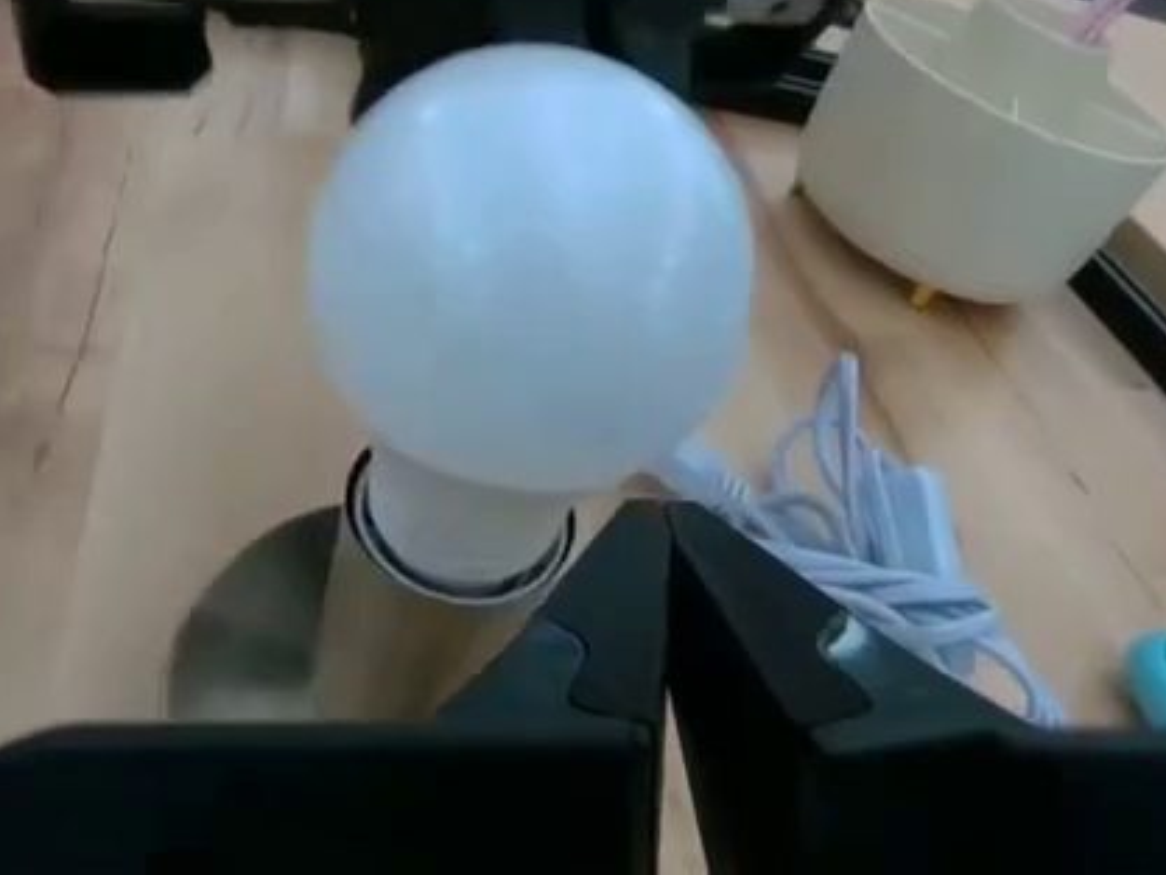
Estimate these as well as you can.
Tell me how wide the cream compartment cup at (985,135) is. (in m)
Around 0.142 m
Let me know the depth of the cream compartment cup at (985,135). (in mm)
Around 361 mm
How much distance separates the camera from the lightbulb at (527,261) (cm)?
Around 10.3 cm
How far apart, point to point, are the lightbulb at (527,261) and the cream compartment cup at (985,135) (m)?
Around 0.320 m
